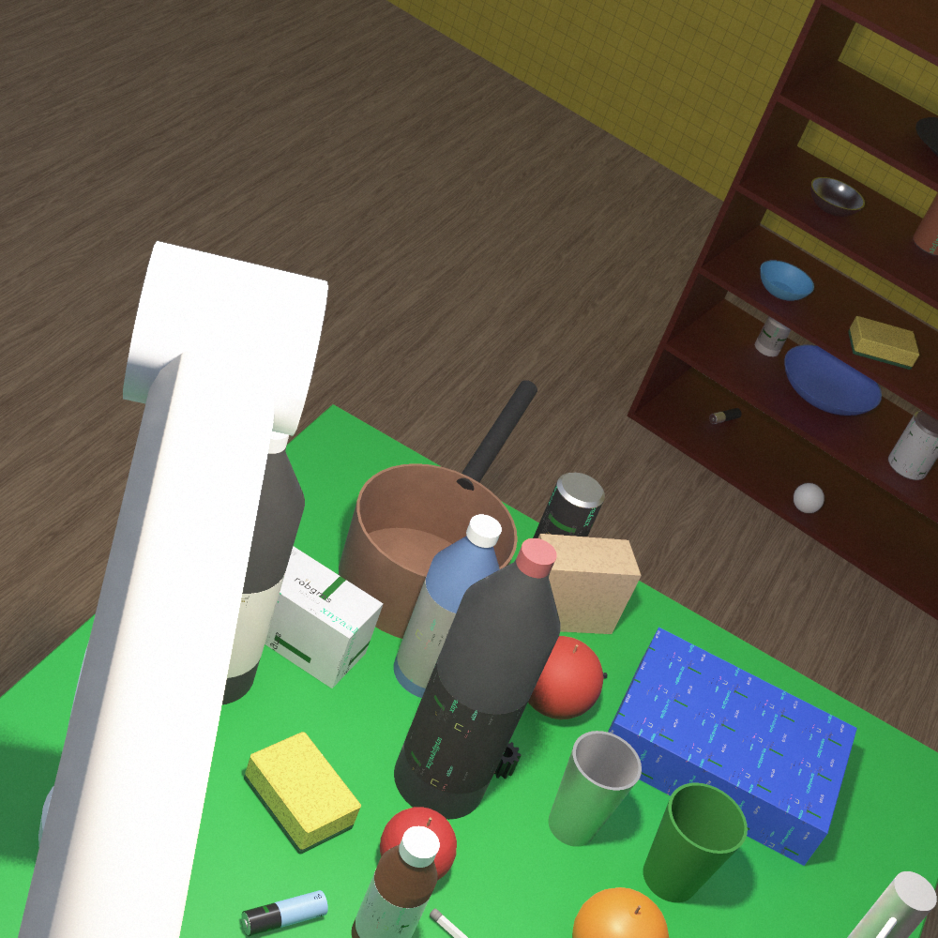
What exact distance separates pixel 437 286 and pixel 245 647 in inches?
72.96

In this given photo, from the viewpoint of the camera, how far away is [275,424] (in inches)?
35.19

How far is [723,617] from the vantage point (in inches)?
105.13

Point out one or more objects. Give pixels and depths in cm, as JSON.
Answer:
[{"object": "box", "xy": [735, 742], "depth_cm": 152.5}, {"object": "pot", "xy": [424, 521], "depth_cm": 169.3}]

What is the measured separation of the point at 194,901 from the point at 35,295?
5.694 feet

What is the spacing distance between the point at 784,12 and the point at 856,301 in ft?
3.198

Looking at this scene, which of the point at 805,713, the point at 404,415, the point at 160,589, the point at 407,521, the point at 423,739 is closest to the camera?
the point at 160,589

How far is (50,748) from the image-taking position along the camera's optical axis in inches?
53.76

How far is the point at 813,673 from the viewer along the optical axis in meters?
2.630

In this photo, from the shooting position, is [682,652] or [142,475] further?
[682,652]

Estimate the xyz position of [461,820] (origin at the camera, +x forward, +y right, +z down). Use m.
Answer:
(1.433, -0.007, 0.325)

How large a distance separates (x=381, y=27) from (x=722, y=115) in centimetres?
92.1

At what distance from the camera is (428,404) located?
113.32 inches

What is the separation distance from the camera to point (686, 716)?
1.533m

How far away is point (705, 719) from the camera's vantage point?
5.041 feet

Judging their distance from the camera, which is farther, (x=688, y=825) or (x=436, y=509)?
(x=436, y=509)

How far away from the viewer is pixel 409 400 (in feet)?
9.426

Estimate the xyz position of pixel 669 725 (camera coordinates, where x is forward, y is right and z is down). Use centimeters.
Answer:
(151.7, 19.6, 25.1)
